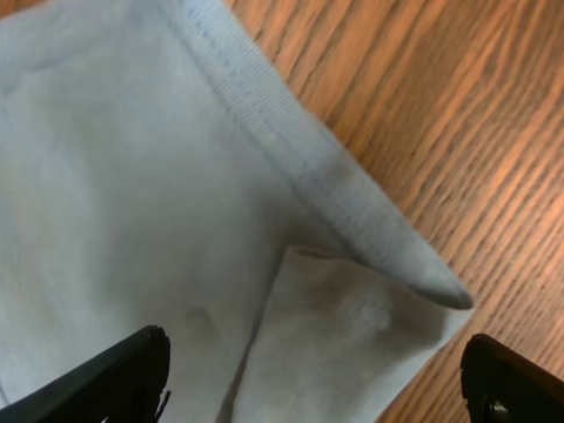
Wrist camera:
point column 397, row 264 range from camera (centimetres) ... 11
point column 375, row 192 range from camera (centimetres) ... 11
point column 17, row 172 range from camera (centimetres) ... 11
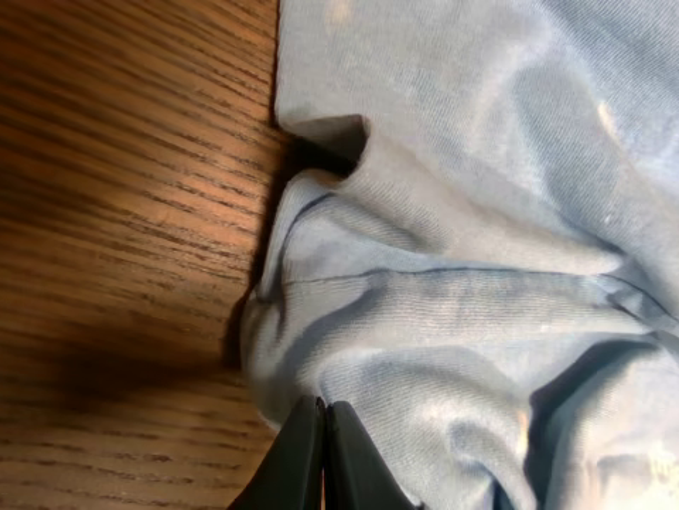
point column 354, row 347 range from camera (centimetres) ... 11
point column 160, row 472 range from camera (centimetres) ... 10
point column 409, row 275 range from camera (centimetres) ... 11
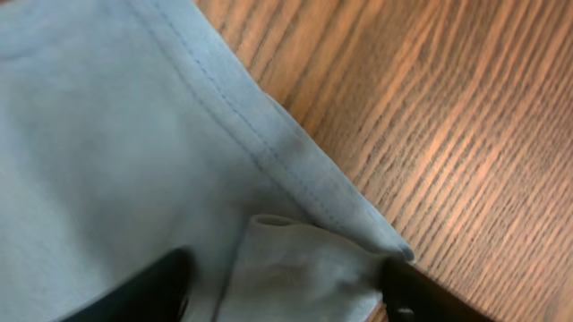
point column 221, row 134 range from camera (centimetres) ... 9
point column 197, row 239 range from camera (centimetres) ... 9
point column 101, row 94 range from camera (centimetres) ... 9
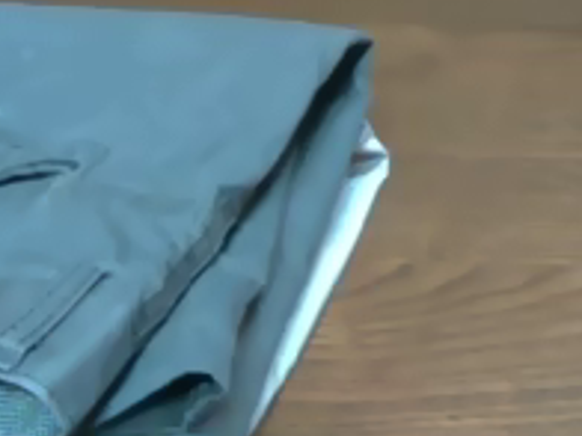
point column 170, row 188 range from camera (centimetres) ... 33
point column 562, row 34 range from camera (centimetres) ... 58
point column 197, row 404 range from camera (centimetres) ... 27
